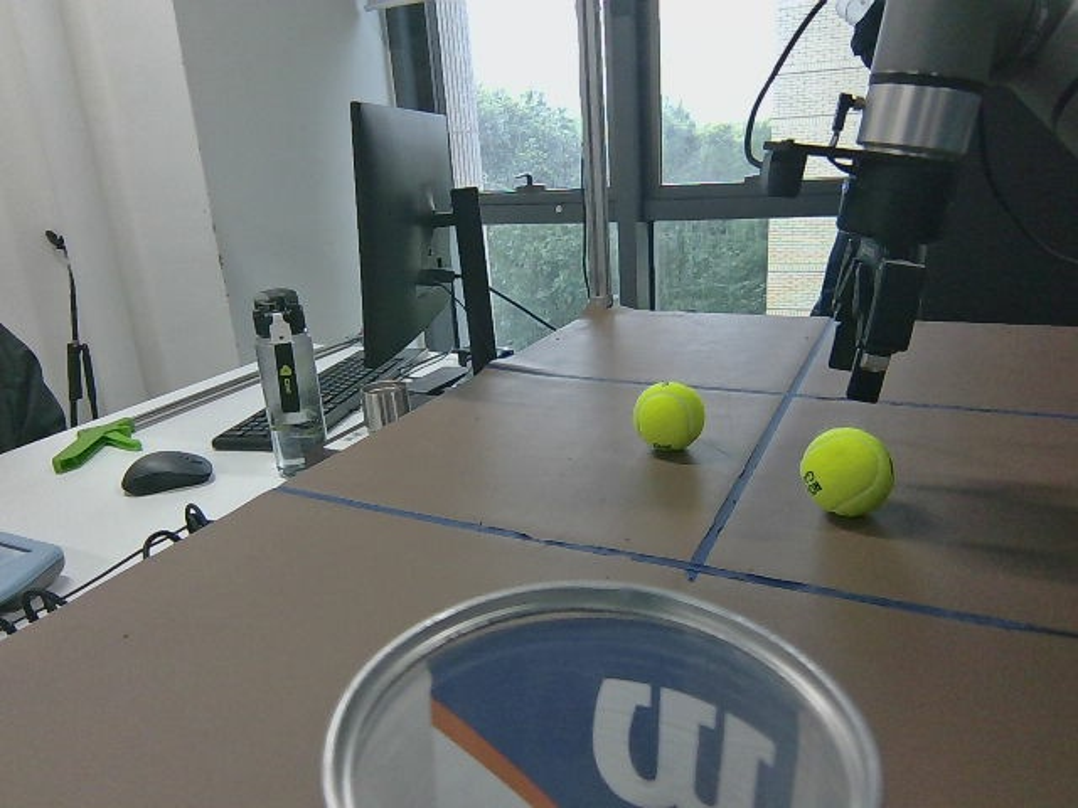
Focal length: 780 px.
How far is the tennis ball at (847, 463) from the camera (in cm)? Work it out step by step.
Actual size ≈ 6.7 cm
Opposite edges: (847, 428), (847, 515)
Size in pixels = 515 - 428 = 87 px
Depth = focal length * actual size / size in pixels = 780 * 6.7 / 87 = 60.1 cm
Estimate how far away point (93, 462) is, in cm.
111.0
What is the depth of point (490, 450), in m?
0.792
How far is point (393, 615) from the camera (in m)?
0.519
